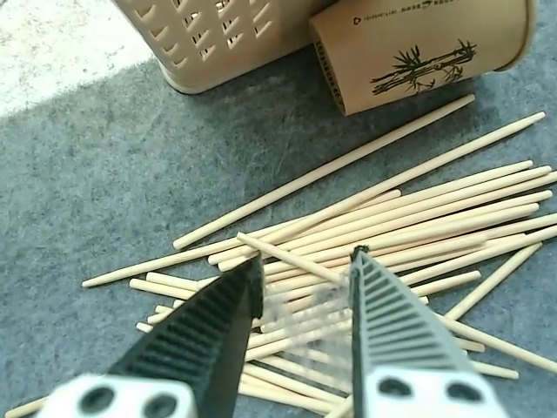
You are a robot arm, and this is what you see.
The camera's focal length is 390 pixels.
Which is nearer to us in this shot, point (21,197) or point (436,368)? Tell me briefly.
Answer: Closer: point (436,368)
how far away is point (264,147) from the camera in this shot
[cm] Tell me briefly.
Answer: 23.5 cm from the camera.
Now find how far the chopsticks at pixel (419,217) is from point (262,227). [cm] Tell me briefly.
Answer: About 8.9 cm.
Depth reading at point (262,227) in cm? Tell me briefly.
Answer: Looks like 23.0 cm.
Any idea how far point (488,88) is from point (21,197) in cm? Tell me briefly.
Answer: Just about 28.6 cm.
Distance of the chopsticks at pixel (419,217) from the lens in cm? Tell me briefly.
Answer: The chopsticks at pixel (419,217) sits about 22.0 cm away.
Depth estimate for point (50,30), please. [cm] Tell me briefly.
Answer: That's 24.8 cm.
Check: point (488,88) nearer than 40 cm to camera?
Answer: yes
